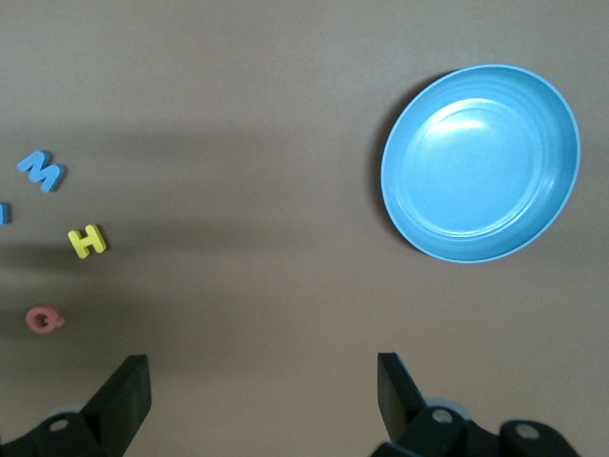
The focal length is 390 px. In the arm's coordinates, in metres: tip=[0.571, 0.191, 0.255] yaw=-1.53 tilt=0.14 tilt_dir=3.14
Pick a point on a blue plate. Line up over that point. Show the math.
Blue plate: at (481, 163)
Where the gripper would land: (278, 211)
Offset right in the picture ≈ 0.211 m
Offset up in the picture ≈ 0.049 m
Picture right, in the arm's axes = (cos(yaw), sin(yaw)) = (cos(-1.53), sin(-1.53)) = (0.041, -0.999)
Picture up, in the arm's axes = (-sin(yaw), cos(yaw)) = (0.999, 0.041)
Move = offset right · picture right + offset up · picture up = 0.211 · (0.041, -0.999) + 0.049 · (0.999, 0.041) = (0.058, -0.209) m
Target = tip + move = (0.571, 0.191) + (0.058, -0.209) = (0.629, -0.018) m
Length of the move = √(0.058² + (-0.209)²) = 0.217 m
Lined up already (within 0.02 m)? 0.217 ≥ 0.02, so no
